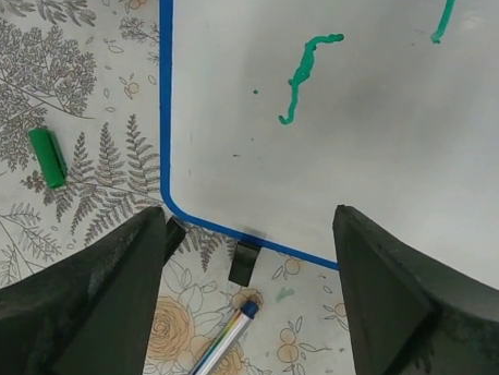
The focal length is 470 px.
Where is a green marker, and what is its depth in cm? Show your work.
Location: (45, 146)
Edges: (39, 129), (59, 185)
Span in the image = √((59 − 39)² + (185 − 129)²) = 59 px
Actual span ≈ 4.1 cm
Depth = focal length × actual span ÷ span in the image = 470 × 4.1 ÷ 59 = 32.7 cm
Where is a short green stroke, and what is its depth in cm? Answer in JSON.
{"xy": [328, 39], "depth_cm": 18.8}
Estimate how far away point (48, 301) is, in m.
0.074
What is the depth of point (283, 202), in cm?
25.0
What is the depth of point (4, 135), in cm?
32.7
